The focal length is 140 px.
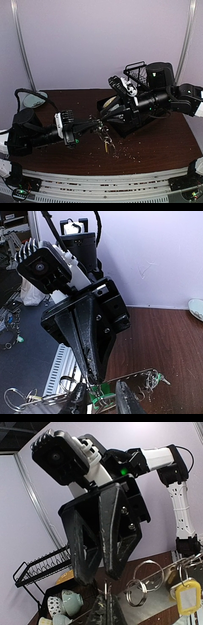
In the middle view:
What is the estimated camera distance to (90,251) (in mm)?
200

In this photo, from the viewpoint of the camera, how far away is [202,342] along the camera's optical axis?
1.715 ft

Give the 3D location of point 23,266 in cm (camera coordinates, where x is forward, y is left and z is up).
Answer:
(10.5, 6.5, 3.8)

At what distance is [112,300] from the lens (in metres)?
0.165

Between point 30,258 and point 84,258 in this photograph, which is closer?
point 30,258

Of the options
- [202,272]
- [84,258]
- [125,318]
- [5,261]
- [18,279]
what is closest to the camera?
[125,318]

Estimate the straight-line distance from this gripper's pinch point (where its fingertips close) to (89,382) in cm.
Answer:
1.7

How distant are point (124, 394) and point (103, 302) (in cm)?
11.0

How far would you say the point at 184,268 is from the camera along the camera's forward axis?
61.6 centimetres

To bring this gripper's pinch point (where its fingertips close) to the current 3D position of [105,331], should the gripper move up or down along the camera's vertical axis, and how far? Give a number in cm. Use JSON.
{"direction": "up", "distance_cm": 3.3}

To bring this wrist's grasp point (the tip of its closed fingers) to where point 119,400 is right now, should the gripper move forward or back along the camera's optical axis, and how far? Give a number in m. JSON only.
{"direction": "back", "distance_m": 0.017}

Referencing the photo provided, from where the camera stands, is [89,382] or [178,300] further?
[178,300]

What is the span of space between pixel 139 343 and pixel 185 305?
0.445 m

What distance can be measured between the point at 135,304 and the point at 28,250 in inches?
28.80

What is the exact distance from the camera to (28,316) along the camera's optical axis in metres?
0.661

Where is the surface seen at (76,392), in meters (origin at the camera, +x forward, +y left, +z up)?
(0.077, 0.015, -0.048)

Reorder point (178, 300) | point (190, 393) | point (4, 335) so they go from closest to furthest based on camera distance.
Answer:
point (190, 393), point (4, 335), point (178, 300)

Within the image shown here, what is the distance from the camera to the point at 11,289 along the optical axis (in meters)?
2.302

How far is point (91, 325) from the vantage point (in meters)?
0.129

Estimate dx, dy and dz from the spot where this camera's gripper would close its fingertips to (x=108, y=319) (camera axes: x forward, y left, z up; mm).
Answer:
(85, -8, 45)

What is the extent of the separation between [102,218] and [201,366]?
0.716 metres

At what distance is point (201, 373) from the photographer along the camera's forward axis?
417mm

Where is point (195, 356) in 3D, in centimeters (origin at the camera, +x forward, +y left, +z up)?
(47.5, -37.6, -17.6)

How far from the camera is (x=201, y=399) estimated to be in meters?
0.343

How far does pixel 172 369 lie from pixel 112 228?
0.608 m

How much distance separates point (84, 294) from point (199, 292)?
802mm

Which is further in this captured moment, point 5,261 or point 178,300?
point 5,261
